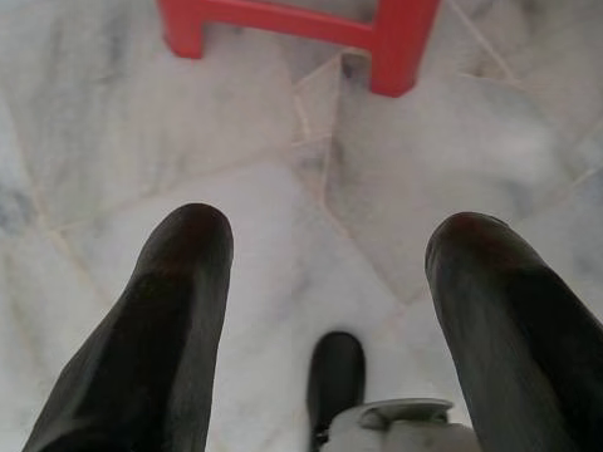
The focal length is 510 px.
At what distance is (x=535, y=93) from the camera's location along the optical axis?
26.71 inches

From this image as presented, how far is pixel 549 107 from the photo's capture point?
0.676 metres

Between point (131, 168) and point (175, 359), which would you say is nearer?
point (175, 359)

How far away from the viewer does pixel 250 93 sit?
673mm

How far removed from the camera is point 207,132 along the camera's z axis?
2.189 feet

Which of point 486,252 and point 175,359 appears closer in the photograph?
point 175,359

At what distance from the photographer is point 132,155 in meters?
0.665

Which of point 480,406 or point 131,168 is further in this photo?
point 131,168

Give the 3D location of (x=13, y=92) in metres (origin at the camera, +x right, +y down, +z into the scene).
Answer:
(-0.388, -0.180, 0.675)

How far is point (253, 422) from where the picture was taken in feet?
2.062

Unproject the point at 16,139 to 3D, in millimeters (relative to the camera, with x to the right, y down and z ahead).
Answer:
(-378, -114, 668)

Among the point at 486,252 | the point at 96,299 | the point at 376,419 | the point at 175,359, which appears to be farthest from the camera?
the point at 96,299

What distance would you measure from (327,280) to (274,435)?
7.85 inches

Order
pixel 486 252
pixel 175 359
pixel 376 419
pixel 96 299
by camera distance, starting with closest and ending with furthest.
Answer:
pixel 175 359 → pixel 486 252 → pixel 376 419 → pixel 96 299

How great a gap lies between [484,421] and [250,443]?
0.605 metres

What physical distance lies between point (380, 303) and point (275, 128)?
262 millimetres

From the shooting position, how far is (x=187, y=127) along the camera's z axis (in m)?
0.668

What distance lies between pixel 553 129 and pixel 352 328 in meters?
0.373

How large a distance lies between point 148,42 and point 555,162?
1.853 feet

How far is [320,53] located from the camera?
0.679 meters

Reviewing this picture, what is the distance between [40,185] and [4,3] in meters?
0.265

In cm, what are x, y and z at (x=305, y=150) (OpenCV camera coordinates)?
(0.6, -9.9, 66.5)

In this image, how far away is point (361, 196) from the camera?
2.160 ft
